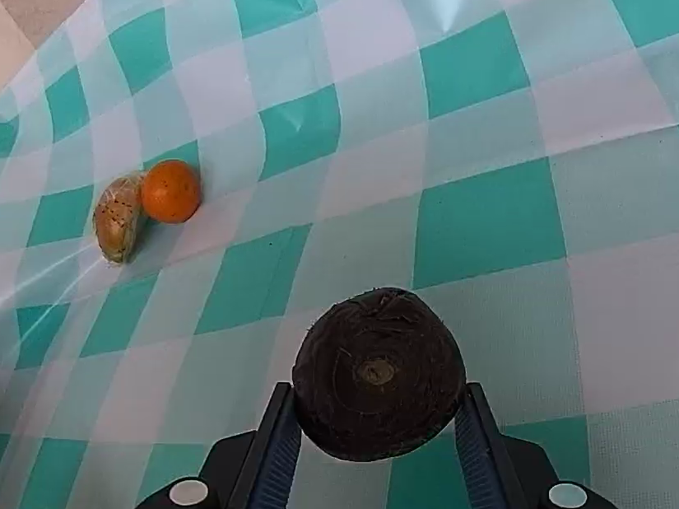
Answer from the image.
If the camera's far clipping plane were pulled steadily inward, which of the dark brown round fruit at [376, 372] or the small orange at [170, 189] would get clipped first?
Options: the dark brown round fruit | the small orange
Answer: the small orange
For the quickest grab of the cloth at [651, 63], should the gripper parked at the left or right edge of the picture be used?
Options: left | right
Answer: right
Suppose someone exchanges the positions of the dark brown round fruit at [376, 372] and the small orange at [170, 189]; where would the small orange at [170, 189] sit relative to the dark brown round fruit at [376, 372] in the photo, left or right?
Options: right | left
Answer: right
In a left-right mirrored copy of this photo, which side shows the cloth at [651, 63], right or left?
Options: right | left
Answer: left
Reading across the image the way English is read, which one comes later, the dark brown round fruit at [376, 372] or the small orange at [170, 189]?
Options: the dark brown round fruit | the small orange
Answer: the dark brown round fruit
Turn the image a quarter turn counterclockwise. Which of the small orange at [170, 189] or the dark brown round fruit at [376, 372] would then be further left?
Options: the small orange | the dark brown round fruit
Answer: the small orange
